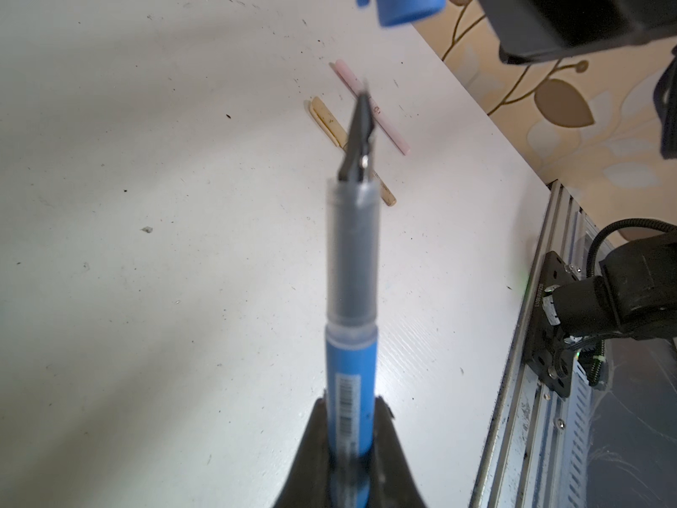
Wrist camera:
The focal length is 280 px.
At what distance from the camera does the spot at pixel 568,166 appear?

53.3 cm

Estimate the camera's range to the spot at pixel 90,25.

23.8 cm

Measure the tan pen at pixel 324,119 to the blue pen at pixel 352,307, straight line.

29.0 cm

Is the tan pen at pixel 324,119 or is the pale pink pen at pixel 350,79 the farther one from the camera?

the pale pink pen

